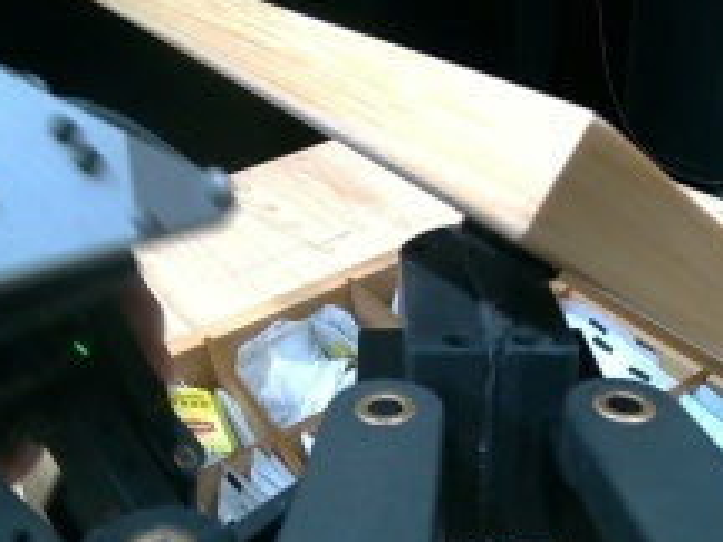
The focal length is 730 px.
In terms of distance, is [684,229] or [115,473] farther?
[115,473]

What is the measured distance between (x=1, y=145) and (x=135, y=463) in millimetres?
78

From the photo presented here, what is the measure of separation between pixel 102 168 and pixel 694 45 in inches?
61.42

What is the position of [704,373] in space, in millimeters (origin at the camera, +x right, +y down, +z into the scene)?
(125, 37, 260)

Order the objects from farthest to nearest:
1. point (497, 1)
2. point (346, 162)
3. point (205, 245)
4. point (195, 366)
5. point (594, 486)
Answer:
point (497, 1), point (346, 162), point (205, 245), point (195, 366), point (594, 486)

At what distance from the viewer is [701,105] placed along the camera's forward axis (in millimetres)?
1490

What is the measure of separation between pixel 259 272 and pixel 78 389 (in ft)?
1.06

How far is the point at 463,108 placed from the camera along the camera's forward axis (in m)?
0.07

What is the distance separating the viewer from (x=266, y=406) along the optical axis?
304 millimetres

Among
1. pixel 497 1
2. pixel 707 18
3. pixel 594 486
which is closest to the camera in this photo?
pixel 594 486

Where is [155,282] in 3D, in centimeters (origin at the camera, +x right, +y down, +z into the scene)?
(-13.5, 0.7, 49.0)

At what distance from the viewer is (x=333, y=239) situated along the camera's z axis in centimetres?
51.5

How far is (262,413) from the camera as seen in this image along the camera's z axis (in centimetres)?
27.9

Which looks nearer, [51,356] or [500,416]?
[500,416]

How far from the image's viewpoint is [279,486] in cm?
23.8

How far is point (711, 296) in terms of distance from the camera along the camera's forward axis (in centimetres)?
7.9

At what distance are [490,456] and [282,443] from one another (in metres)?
0.18

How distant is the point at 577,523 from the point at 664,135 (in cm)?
166.1

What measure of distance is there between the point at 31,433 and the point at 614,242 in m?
0.14

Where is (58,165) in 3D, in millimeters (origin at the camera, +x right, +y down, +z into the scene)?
(-50, -18, 124)

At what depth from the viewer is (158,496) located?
165 mm

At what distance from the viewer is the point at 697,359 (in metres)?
0.27

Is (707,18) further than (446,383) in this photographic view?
Yes
